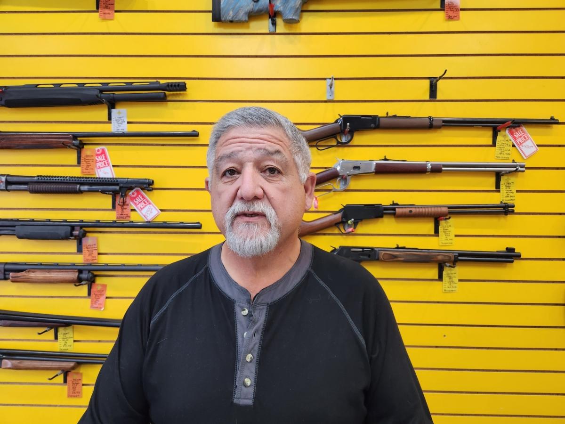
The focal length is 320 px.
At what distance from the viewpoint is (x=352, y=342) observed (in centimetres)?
115

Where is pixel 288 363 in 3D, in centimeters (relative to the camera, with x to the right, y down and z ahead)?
(2, 53, 111)

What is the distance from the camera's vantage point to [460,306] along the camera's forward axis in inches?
93.0

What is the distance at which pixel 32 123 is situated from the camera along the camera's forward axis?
241 centimetres

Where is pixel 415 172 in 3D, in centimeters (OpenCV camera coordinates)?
(95, -28, 226)

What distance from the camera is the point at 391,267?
7.73 ft

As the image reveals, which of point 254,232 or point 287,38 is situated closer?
point 254,232

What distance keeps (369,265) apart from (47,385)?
2.60m

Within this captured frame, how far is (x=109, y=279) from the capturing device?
2.39 m

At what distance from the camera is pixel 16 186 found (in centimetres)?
232

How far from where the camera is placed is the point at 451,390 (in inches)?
93.0

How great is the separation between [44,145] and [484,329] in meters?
3.52

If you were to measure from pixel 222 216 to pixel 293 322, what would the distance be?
1.55 feet

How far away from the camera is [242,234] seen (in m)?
1.15

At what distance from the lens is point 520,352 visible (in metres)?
2.35

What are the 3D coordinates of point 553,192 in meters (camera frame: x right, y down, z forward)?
(2.00, -0.14, 2.35)

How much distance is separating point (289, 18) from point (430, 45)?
105 cm

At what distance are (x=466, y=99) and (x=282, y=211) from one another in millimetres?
1972

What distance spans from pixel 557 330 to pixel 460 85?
1945 mm

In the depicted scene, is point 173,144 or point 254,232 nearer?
point 254,232

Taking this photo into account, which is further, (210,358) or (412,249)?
(412,249)
